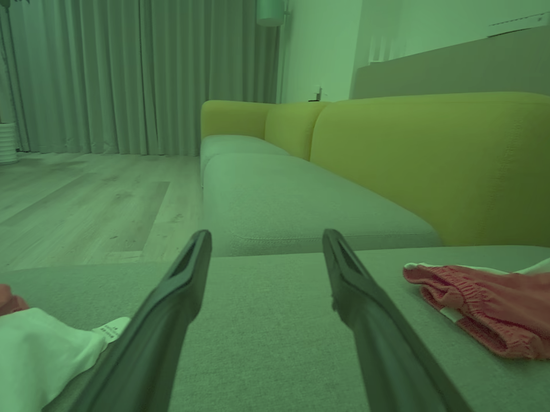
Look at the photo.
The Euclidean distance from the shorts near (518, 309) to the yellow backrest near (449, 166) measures 0.59m.
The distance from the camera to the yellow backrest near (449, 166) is 0.75m.
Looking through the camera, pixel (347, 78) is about 1.89m away.
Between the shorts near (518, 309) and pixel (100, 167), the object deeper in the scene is pixel (100, 167).
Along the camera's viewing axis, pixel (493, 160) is 0.65m out.
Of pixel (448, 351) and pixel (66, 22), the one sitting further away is pixel (66, 22).
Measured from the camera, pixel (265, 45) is 3.46m away.
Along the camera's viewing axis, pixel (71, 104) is 3.06m out.
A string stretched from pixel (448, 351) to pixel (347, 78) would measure 1.93m.
